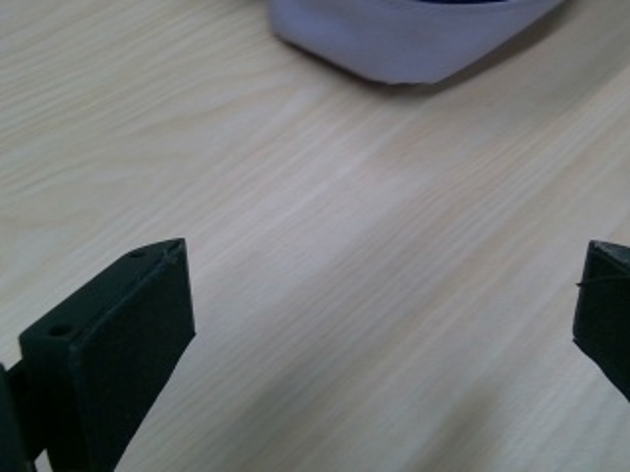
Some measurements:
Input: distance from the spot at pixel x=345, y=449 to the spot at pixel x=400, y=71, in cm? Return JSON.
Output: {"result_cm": 14}
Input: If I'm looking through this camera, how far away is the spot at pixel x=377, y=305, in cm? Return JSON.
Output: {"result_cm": 14}
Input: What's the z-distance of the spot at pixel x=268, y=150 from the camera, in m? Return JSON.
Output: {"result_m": 0.18}
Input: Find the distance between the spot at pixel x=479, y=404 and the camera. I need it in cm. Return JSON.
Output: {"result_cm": 12}
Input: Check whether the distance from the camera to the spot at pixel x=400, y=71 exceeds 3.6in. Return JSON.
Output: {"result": true}
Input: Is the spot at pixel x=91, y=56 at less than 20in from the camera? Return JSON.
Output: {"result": true}
